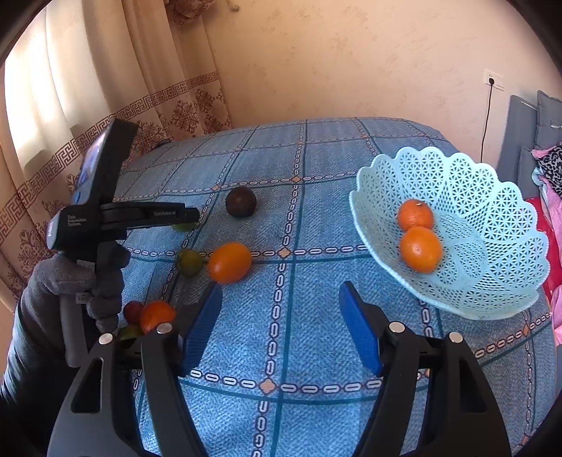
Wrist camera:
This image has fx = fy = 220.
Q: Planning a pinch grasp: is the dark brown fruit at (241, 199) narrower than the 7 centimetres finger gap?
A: yes
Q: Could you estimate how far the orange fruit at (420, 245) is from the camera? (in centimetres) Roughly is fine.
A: 15 centimetres
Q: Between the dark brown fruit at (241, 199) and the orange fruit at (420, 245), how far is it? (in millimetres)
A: 203 millimetres
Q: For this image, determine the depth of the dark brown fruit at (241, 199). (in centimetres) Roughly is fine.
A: 26 centimetres
